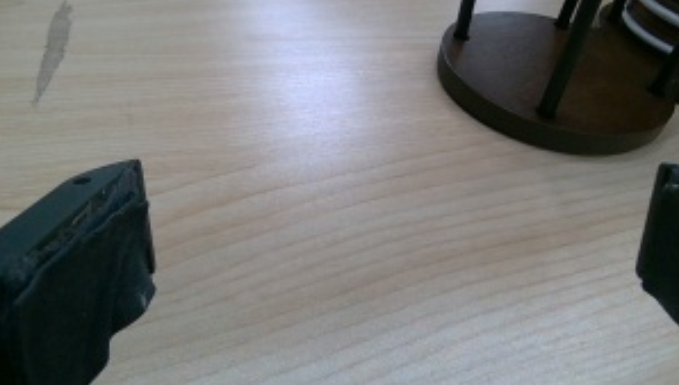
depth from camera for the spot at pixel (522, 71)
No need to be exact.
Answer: 0.22 m
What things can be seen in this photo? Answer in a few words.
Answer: Gripper fingers, wooden surface, round dark stand with rods
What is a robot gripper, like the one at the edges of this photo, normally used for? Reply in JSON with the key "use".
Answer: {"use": "grasping and holding objects"}
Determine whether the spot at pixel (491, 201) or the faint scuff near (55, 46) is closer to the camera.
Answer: the spot at pixel (491, 201)
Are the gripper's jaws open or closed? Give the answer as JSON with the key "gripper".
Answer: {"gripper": "open"}
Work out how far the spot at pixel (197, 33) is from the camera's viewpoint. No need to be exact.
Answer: 0.25 m
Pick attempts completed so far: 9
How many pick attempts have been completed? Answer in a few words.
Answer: 9 pick attempts
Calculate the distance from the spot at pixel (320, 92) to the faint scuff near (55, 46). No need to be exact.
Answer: 0.12 m
